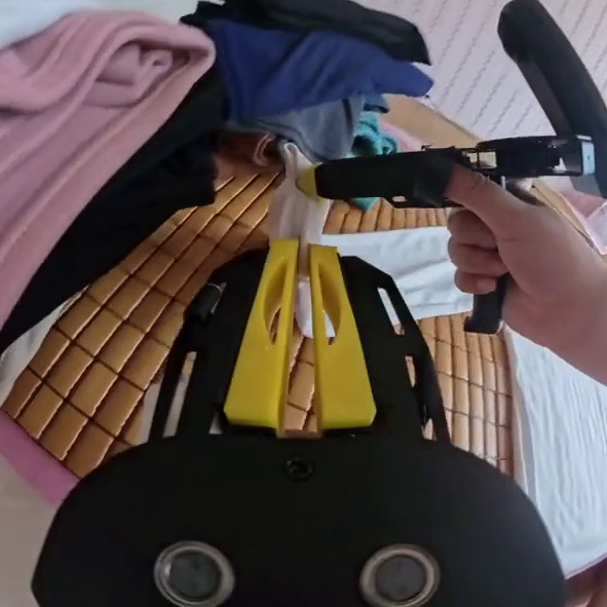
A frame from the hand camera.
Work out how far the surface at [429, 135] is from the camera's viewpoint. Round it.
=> around 90 centimetres
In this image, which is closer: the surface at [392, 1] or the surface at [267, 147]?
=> the surface at [267, 147]
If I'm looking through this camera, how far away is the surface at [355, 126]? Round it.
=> around 37 centimetres
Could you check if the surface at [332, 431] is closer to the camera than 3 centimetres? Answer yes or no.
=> no
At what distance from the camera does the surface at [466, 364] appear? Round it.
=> around 36 centimetres
